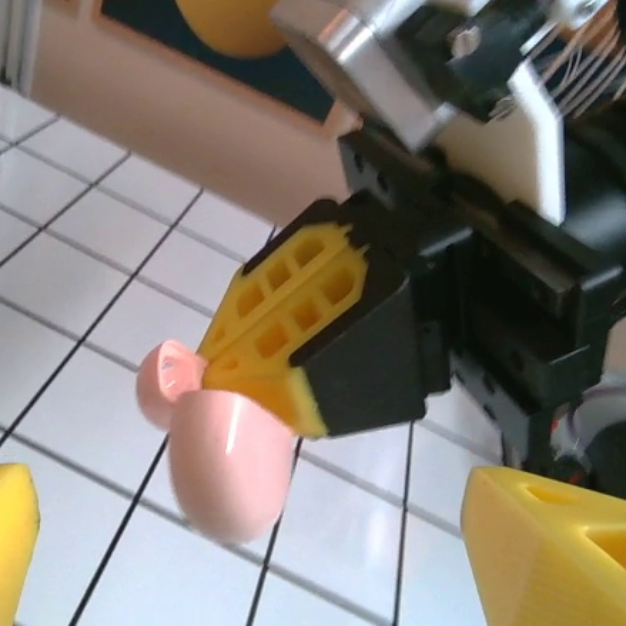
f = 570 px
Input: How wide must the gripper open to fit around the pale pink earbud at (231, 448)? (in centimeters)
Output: 2.7 centimeters
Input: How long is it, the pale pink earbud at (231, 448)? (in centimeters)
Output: 4.7 centimeters
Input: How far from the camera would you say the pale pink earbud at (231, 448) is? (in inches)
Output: 5.1 inches
